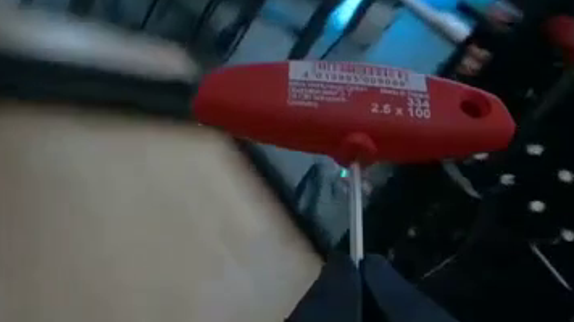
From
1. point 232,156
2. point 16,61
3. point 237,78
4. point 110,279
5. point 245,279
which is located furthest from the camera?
point 232,156

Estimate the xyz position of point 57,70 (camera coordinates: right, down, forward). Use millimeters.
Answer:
(-230, -91, 538)

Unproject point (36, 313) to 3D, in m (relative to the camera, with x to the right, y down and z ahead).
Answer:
(-0.157, 0.096, 0.328)

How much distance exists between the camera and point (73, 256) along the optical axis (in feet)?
1.239

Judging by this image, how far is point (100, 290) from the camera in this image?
366 millimetres

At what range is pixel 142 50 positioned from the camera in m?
0.703

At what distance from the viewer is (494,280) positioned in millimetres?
420

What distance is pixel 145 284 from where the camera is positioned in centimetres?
39.1

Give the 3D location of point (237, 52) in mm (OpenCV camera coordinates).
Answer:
(-286, -637, 3132)

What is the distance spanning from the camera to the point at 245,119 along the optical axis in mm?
121

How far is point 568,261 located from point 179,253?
30.6 cm

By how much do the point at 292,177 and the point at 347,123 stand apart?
18.88 inches

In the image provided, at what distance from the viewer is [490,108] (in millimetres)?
124

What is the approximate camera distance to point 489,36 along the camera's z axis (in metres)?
0.446

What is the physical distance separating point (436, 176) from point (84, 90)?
0.353 metres

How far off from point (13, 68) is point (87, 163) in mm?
121

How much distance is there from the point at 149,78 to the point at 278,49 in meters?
2.603

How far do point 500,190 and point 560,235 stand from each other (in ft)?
0.189

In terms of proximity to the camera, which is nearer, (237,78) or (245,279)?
(237,78)

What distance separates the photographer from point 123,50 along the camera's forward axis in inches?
26.43

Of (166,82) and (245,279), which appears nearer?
(245,279)

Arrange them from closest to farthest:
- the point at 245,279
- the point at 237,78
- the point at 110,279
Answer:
the point at 237,78 < the point at 110,279 < the point at 245,279

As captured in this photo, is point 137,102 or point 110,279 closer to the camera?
point 110,279
